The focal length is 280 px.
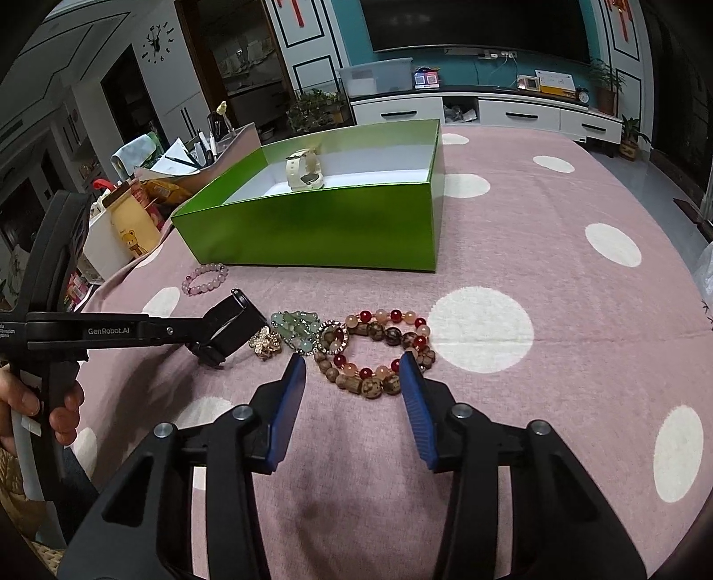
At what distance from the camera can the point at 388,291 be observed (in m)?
0.20

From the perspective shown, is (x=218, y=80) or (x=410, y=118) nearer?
(x=410, y=118)

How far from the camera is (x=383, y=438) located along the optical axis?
130mm

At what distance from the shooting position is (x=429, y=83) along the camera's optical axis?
54.27 inches

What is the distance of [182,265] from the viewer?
1.055ft

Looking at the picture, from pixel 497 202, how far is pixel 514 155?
0.17 m

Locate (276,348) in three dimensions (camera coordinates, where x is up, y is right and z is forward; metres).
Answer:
(-0.041, -0.054, 0.185)

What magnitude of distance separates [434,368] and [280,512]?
12.3 cm

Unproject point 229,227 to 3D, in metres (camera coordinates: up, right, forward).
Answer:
(0.058, -0.116, 0.235)

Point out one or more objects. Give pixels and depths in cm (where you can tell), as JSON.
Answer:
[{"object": "gold brooch", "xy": [268, 344], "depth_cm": 18.3}, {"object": "white box", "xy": [100, 243]}, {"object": "green bead bracelet", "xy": [297, 328]}, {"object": "TV cabinet", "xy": [513, 112], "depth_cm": 127.0}, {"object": "green box", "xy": [321, 219], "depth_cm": 19.9}, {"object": "yellow bear carton", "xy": [132, 223], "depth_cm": 35.6}]

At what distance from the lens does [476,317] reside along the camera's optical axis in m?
0.17

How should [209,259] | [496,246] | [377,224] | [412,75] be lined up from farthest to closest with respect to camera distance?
[412,75], [209,259], [496,246], [377,224]

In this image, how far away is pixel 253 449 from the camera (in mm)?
62

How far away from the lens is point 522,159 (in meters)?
0.32

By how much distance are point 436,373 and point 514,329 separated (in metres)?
0.06

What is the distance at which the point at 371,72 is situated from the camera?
53.50 inches

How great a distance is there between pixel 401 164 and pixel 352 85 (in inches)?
63.56

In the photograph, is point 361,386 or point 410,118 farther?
point 410,118
